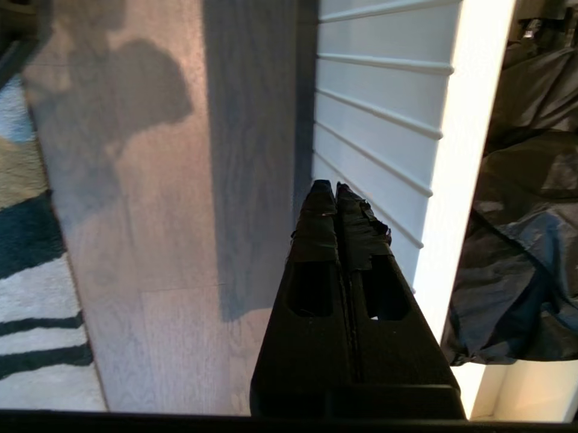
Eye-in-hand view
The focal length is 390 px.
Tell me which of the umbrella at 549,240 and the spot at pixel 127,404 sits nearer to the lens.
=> umbrella at 549,240
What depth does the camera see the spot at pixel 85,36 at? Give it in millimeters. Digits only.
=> 442
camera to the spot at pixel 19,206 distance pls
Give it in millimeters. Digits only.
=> 491
